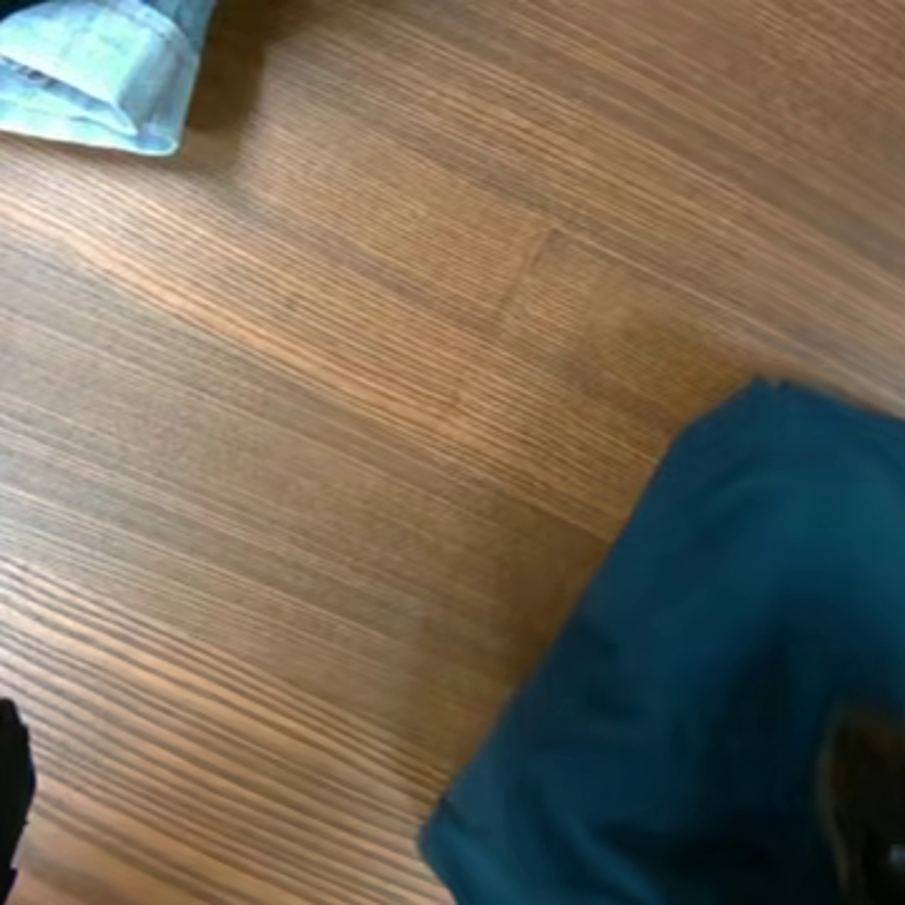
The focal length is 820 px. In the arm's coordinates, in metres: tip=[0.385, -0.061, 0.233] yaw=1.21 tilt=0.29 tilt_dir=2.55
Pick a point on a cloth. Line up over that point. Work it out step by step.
Cloth: pixel (835, 574)
Going straight down, the gripper lands at: (389, 435)
Offset right in the picture ~ 0.191 m
Offset up in the picture ~ -0.057 m
Picture right, in the arm's axes = (cos(yaw), sin(yaw)) = (cos(1.21), sin(1.21)) = (0.353, 0.936)
Picture up, in the arm's axes = (-sin(yaw), cos(yaw)) = (-0.936, 0.353)
Move = offset right * picture right + offset up * picture up = 0.191 * (0.353, 0.936) + (-0.057) * (-0.936, 0.353) = (0.121, 0.159) m
Goal = tip + move = (0.385, -0.061) + (0.121, 0.159) = (0.506, 0.098) m
Length of the move = sqrt(0.121**2 + 0.159**2) = 0.200 m
Lined up to begin with (within 0.02 m)? 0.200 >= 0.02, so no
